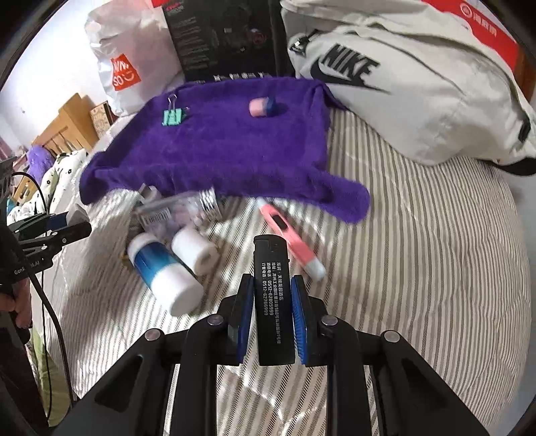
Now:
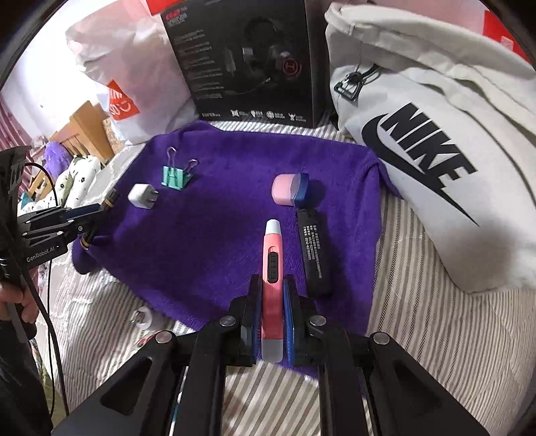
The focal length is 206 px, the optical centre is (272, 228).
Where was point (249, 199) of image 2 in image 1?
[232, 118]
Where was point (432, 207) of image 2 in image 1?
[362, 99]
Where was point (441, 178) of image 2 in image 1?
[360, 76]
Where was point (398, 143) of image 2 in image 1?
[332, 69]
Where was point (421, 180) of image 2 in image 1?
[350, 84]
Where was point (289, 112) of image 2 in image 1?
[258, 71]
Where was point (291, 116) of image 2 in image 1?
[261, 74]
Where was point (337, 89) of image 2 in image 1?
[291, 48]
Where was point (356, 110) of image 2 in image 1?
[306, 60]
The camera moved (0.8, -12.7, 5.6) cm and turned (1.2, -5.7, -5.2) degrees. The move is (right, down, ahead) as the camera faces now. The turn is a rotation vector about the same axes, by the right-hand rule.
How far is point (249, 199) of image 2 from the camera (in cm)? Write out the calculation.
Match in image 1: (232, 118)
Lens distortion: too large to triangulate
Depth by eye ≈ 21.9 cm
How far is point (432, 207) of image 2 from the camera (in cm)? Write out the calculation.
Match in image 1: (362, 99)
Lens distortion: too large to triangulate
Depth by eye ≈ 13.9 cm
